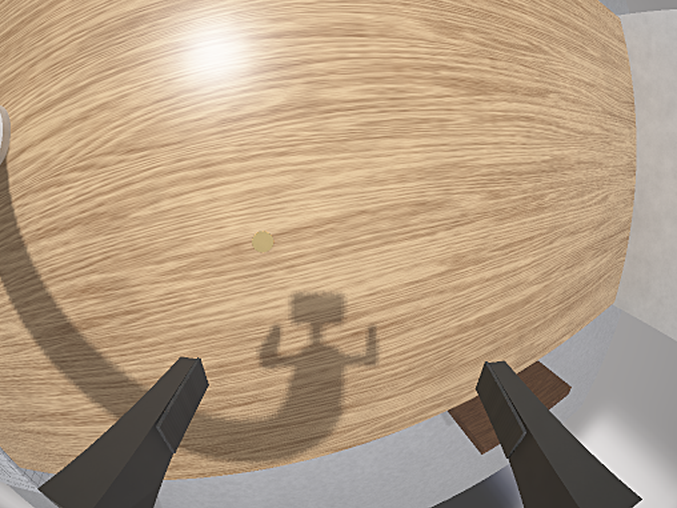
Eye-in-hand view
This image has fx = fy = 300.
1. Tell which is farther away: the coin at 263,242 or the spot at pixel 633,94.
spot at pixel 633,94
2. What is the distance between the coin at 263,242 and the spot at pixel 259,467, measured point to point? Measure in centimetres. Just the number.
44.7
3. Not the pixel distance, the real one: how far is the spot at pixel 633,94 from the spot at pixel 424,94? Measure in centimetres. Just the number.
81.1
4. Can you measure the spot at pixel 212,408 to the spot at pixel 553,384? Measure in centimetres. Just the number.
182.6
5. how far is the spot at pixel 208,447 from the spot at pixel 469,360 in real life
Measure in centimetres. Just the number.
50.5
